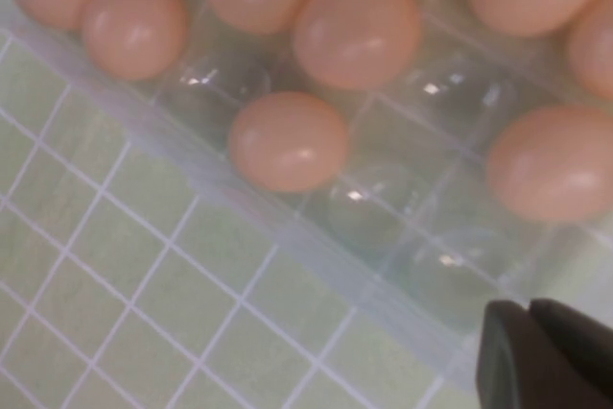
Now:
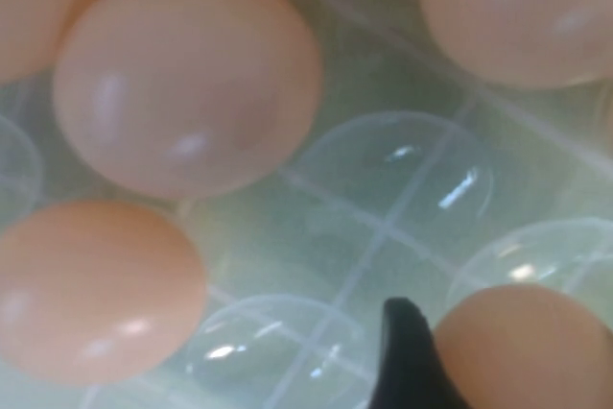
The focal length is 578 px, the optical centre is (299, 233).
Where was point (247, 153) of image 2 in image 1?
[399, 52]
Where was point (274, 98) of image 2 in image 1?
[415, 26]
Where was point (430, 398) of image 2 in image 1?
on the gripper
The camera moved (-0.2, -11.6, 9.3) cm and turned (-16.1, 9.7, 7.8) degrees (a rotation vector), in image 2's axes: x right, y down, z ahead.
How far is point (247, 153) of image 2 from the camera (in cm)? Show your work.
Same point in image 1: (399, 52)
Lens distortion: small
Corrected for the turn = (399, 52) rotated by (16.1, -9.7, -7.8) degrees = (266, -153)
Parallax in y = -153 - 153 = -306 px
Pixels from centre = -153 - 233 = -386 px
Depth = (focal length * move down - pixels from centre * move ahead) / parallax = (578 * (-11.6) - (-386) * 9.3) / (-306) = (-6704.8 - (-3589.8)) / (-306) = -3115 / (-306) = 10.2 cm
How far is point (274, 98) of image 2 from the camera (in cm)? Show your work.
Same point in image 1: (415, 26)
Lens distortion: small
Corrected for the turn = (415, 26) rotated by (16.1, -9.7, -7.8) degrees = (280, -188)
Parallax in y = -188 - 98 = -286 px
Pixels from centre = -188 - 233 = -421 px
Depth = (focal length * move down - pixels from centre * move ahead) / parallax = (578 * (-11.6) - (-421) * 9.3) / (-286) = (-6704.8 - (-3915.3)) / (-286) = -2789.5 / (-286) = 9.8 cm
